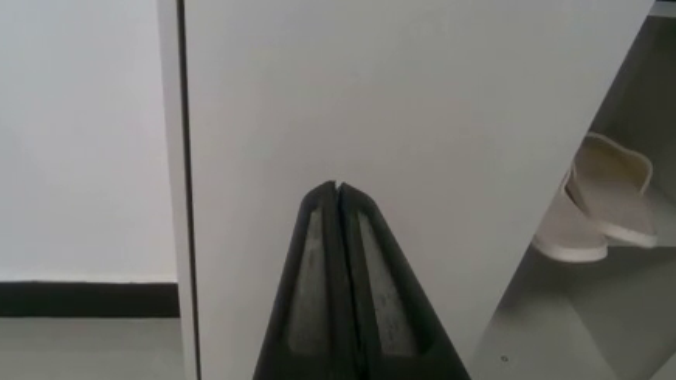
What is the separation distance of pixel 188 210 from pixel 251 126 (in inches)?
1.85

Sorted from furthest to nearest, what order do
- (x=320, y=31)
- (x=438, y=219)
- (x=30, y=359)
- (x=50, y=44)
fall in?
1. (x=30, y=359)
2. (x=50, y=44)
3. (x=438, y=219)
4. (x=320, y=31)

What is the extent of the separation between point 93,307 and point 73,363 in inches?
2.36

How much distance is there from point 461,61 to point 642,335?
35.7 centimetres

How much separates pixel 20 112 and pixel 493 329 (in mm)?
458

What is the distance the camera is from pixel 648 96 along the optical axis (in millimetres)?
452

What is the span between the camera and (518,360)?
46.2cm

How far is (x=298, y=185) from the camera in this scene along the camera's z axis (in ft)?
0.685

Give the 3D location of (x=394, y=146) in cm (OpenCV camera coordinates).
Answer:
(2.3, -1.8, 21.3)

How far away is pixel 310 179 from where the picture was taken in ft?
0.683

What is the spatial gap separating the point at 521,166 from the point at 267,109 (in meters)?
0.120

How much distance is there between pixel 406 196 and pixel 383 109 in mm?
46

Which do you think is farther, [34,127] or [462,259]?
[34,127]

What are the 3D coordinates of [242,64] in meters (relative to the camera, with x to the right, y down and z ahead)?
(-0.034, -0.044, 0.178)

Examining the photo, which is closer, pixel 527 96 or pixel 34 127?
pixel 527 96

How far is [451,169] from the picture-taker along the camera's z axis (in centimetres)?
22.9

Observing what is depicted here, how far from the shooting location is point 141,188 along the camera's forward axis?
1.487 feet

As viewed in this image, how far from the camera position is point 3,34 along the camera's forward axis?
36.6 cm

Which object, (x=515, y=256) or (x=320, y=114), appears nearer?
(x=320, y=114)

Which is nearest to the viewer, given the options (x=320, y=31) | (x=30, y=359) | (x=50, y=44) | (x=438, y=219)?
(x=320, y=31)

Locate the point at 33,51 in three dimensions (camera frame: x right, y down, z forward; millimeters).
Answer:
(-232, -105, 375)

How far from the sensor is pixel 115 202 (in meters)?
0.458

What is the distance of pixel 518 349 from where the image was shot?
47.1 centimetres
